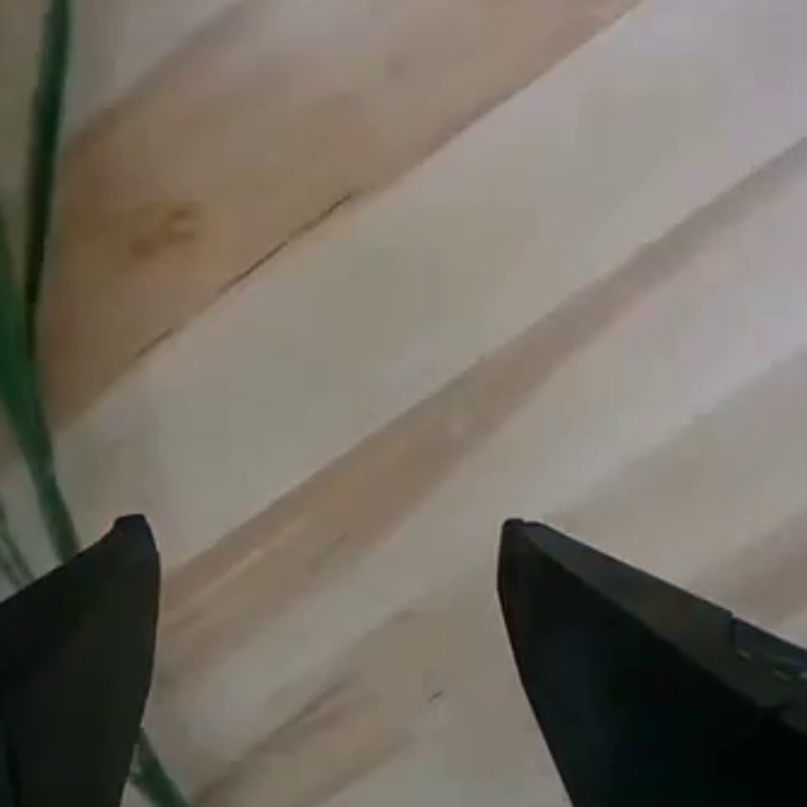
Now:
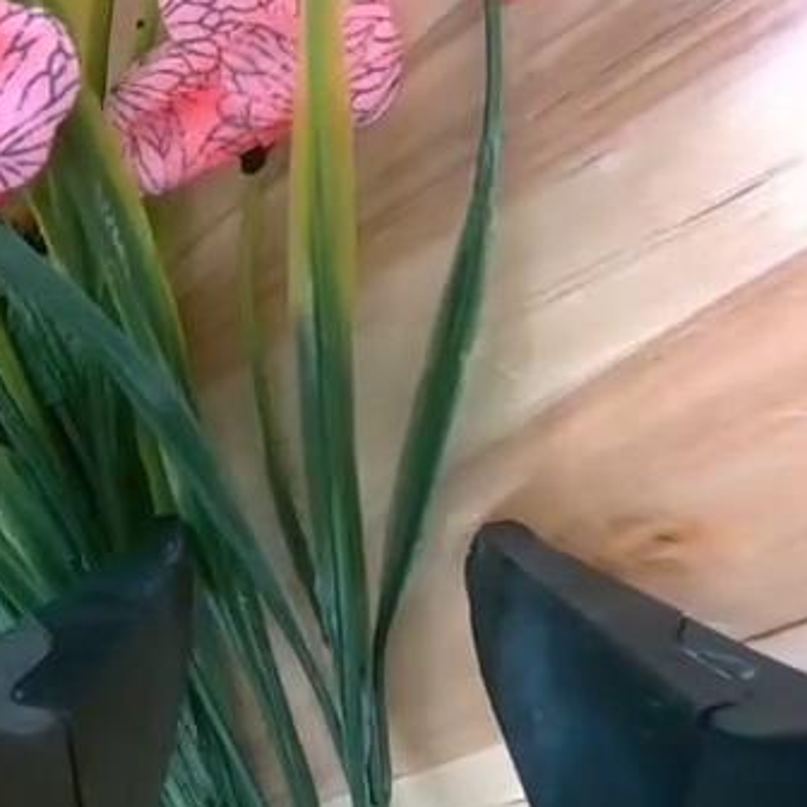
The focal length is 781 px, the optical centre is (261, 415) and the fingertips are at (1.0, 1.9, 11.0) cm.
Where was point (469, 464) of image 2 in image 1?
[65, 155]
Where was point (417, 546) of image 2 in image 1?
[46, 241]
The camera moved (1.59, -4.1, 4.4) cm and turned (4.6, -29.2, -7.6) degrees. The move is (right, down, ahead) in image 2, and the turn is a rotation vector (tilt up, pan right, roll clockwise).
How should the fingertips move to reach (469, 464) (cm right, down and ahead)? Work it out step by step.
Same point in image 1: (65, 155)
Lens distortion: small
Corrected for the turn = (65, 155) rotated by (-4.6, 29.2, 7.6) degrees = (503, 224)
Parallax in y = 224 - 464 = -240 px
Pixels from centre = 224 - 415 = -191 px
Depth = (focal length · move down - pixels from centre · move ahead) / parallax = (781 · (-4.1) - (-191) · 4.4) / (-240) = (-3202.1 - (-840.4)) / (-240) = -2361.7 / (-240) = 9.8 cm
Right of the camera = (x - centre x) · depth / focal length = (469 - 261) · 9.8 / 781 = 2.6 cm
Down from the camera = (y - centre y) · depth / focal length = (464 - 415) · 9.8 / 781 = 0.6 cm
From the fingertips = (right, down, depth) - fingertips = (2.6, 0.6, 9.8) - (1.0, 1.9, 11.0) = (1.6, -1.3, -1.2) cm
Between the fingers? maybe
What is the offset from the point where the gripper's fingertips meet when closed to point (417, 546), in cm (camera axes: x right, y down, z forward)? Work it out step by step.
Same point in image 1: (46, 241)
Lens distortion: small
Corrected for the turn = (46, 241) rotated by (-4.6, 29.2, 7.6) degrees = (473, 307)
Parallax in y = 307 - 546 = -239 px
Pixels from centre = 307 - 415 = -108 px
Depth = (focal length · move down - pixels from centre · move ahead) / parallax = (781 · (-4.1) - (-108) · 4.4) / (-239) = (-3202.1 - (-475.2)) / (-239) = -2726.9 / (-239) = 11.4 cm
Right of the camera = (x - centre x) · depth / focal length = (417 - 261) · 11.4 / 781 = 2.3 cm
Down from the camera = (y - centre y) · depth / focal length = (546 - 415) · 11.4 / 781 = 1.9 cm
From the fingertips = (right, down, depth) - fingertips = (2.3, 1.9, 11.4) - (1.0, 1.9, 11.0) = (1.3, 0.0, 0.4) cm
Between the fingers? yes
